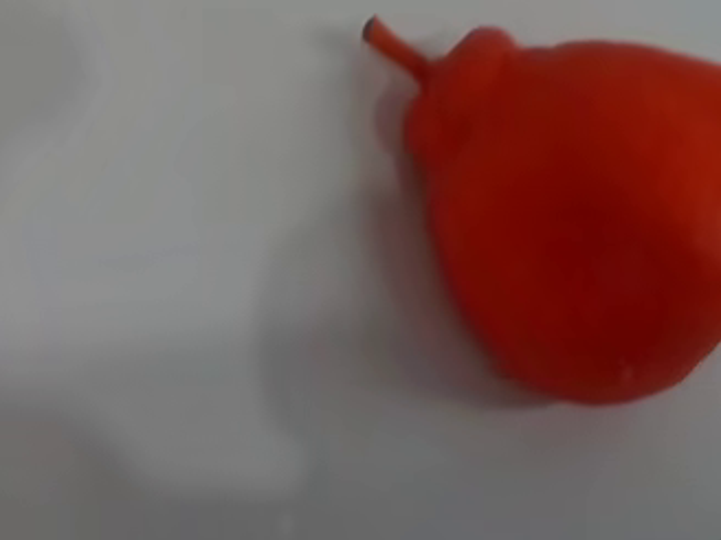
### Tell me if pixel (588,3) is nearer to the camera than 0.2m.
Nope.

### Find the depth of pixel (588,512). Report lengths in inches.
Roughly 12.1in.

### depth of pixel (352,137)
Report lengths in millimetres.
Roughly 308mm.

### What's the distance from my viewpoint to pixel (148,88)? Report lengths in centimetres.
Roughly 29.0cm.

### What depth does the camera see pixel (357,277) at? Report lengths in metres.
Roughly 0.299m.

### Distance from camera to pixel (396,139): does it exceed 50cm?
Nope.

